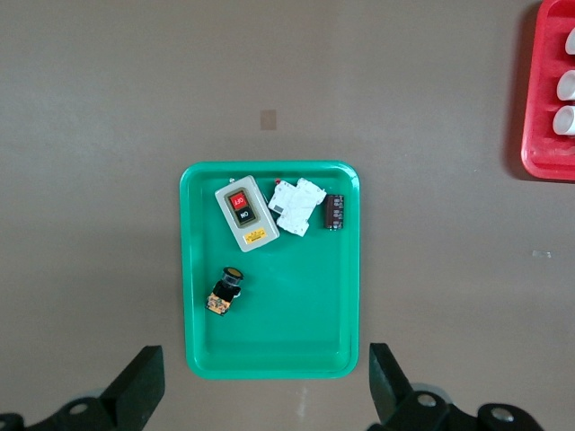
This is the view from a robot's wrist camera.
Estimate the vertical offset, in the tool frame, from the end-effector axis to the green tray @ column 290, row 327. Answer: 143 millimeters down
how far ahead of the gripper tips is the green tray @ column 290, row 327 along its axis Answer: 379 millimeters
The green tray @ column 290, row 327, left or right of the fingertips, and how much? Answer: 10 millimeters right
